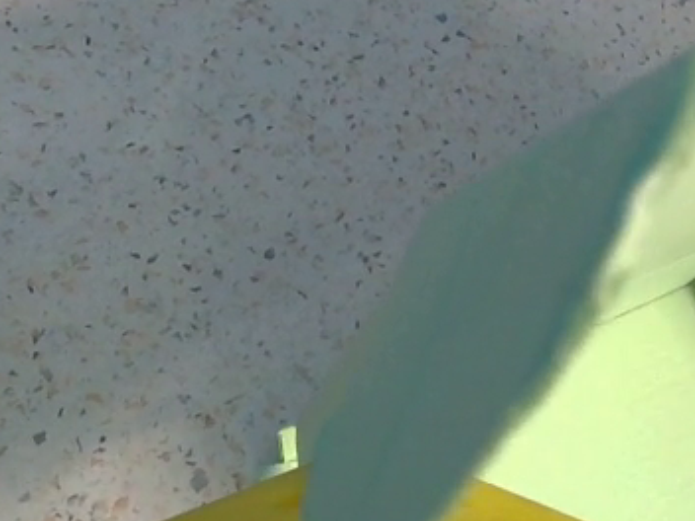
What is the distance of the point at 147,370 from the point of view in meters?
0.20

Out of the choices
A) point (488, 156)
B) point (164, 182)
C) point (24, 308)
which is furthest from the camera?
point (488, 156)

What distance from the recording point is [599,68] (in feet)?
0.90

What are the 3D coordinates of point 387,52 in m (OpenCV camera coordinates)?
(0.014, -0.070, 0.254)

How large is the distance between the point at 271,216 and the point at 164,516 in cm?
8.4

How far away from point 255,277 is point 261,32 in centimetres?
8.4

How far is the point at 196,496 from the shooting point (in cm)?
19.0

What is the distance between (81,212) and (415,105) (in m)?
0.11

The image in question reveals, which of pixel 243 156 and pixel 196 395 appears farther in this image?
pixel 243 156

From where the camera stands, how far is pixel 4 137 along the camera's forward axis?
0.21 meters

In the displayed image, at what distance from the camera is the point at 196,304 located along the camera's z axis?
0.21m

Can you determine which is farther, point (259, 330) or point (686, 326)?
point (686, 326)

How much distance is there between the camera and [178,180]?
21.9 cm

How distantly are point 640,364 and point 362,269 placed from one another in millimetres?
87

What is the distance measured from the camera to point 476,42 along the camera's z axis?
265mm

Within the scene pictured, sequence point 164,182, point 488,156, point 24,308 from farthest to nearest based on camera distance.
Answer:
point 488,156 > point 164,182 > point 24,308

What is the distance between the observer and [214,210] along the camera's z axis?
21.8 centimetres

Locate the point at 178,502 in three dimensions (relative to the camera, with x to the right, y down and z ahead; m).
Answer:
(-0.040, 0.058, 0.189)

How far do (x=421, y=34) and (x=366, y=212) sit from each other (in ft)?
0.24

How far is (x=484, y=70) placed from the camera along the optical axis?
0.26 metres

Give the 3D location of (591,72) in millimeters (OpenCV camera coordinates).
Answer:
(88, -68, 272)

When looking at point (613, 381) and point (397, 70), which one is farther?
point (397, 70)

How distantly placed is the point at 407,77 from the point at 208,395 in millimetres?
122
